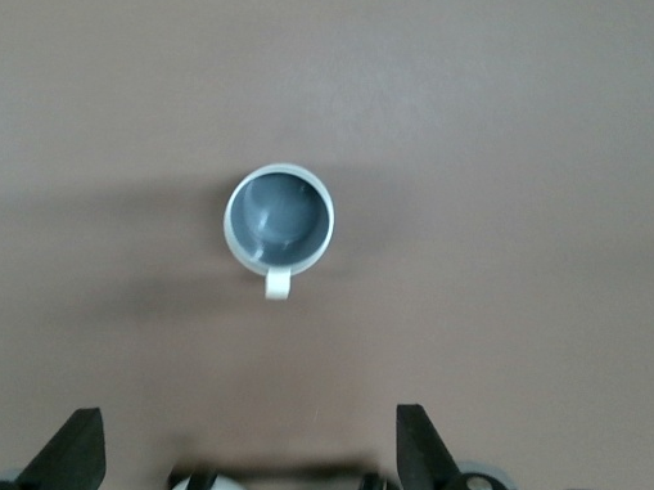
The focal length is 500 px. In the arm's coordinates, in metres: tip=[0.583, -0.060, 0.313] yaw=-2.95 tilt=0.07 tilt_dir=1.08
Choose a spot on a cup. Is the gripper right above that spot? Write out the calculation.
Cup: pixel (278, 221)
Going straight down, the gripper lands at: (281, 245)
Offset right in the image ≈ -0.003 m
Offset up in the image ≈ 0.019 m
Image right, in the arm's axes = (cos(yaw), sin(yaw)) = (cos(-2.95), sin(-2.95)) = (-0.982, -0.190)
Image up, in the arm's axes = (-sin(yaw), cos(yaw)) = (0.190, -0.982)
Move = offset right × image right + offset up × image up = -0.003 × (-0.982, -0.190) + 0.019 × (0.190, -0.982) = (0.007, -0.018) m
New position = tip + move = (0.583, -0.060) + (0.007, -0.018) = (0.590, -0.078) m
Length of the move = √(0.007² + (-0.018)²) = 0.019 m
Lined up (within 0.02 m)? 0.019 < 0.02, so yes
